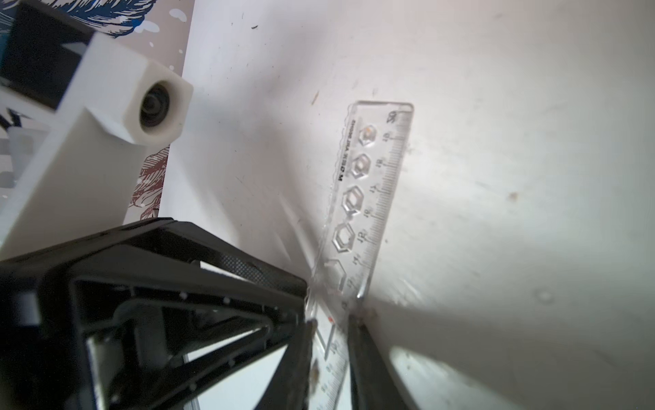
Give me the in-plane correction for aiming the gripper at the ruler at <368, 198>. Give it in cm. Right: 1.7cm and up: 4.6cm.
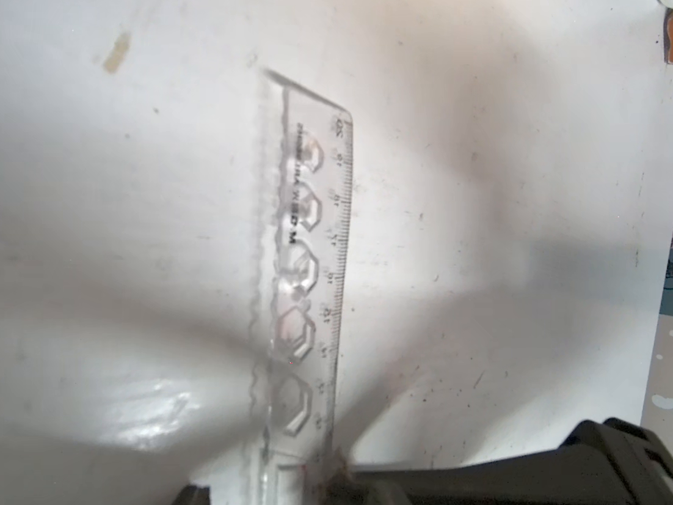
Give me the in-plane correction for aiming the gripper at the ruler at <304, 288>. Give it in cm. Right: 0.3cm and up: 3.3cm.
